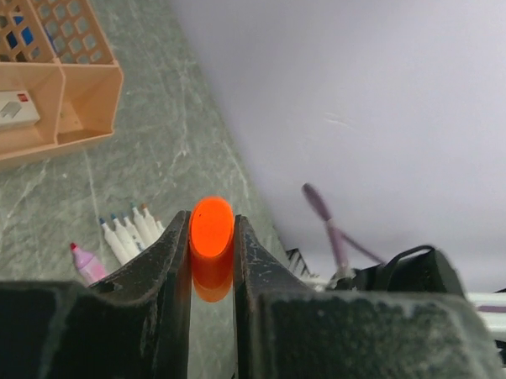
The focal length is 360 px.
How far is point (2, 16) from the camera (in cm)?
35.3
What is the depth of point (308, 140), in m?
0.785
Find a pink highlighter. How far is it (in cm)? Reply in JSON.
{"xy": [87, 265], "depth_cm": 36.8}
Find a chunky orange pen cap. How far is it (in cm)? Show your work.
Position in the image: (211, 223)
Endpoints: (211, 197), (211, 302)
Apparent span = 302 - 197 = 105 px
Real span ≈ 3.6 cm
Distance = focal length * real span / apparent span = 360 * 3.6 / 105 = 12.3 cm
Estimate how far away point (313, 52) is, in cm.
73.2
